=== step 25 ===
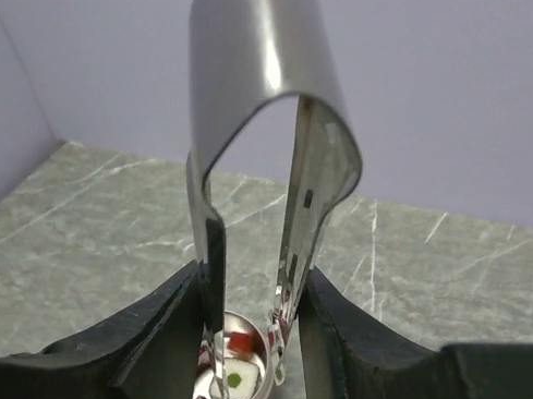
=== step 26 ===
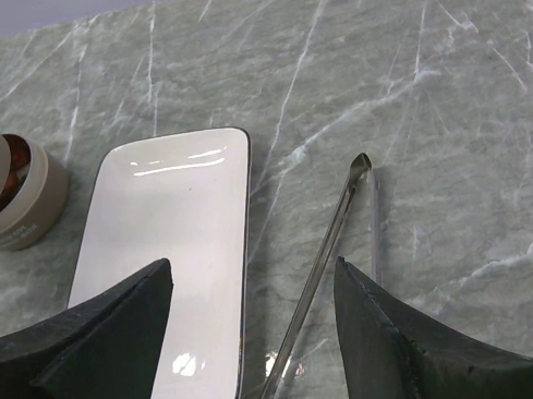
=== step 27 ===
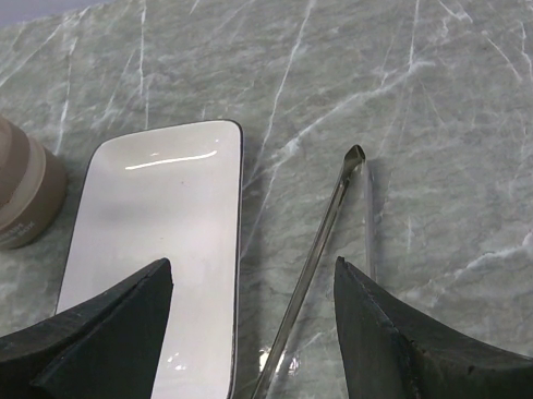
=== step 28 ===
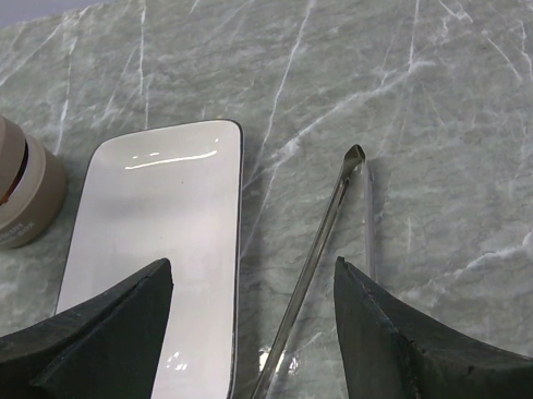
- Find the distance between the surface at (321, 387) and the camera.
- 29cm
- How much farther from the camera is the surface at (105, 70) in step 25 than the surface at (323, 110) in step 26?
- 21cm
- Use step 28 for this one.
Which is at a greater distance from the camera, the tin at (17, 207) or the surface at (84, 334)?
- The tin at (17, 207)
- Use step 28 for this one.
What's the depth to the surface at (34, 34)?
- 59cm
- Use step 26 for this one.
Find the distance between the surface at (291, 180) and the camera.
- 39cm
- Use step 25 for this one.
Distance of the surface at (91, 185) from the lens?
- 66cm
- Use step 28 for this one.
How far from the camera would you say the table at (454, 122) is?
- 36cm
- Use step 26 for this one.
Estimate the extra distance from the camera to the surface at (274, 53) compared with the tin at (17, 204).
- 8cm
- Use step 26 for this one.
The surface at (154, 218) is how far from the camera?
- 39cm
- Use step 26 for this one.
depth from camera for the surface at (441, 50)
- 41cm
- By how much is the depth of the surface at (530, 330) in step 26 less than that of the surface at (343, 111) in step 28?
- 12cm
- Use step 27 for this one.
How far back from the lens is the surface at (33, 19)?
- 61cm
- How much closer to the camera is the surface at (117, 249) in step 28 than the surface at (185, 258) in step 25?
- 16cm
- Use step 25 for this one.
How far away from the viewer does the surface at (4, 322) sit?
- 49cm
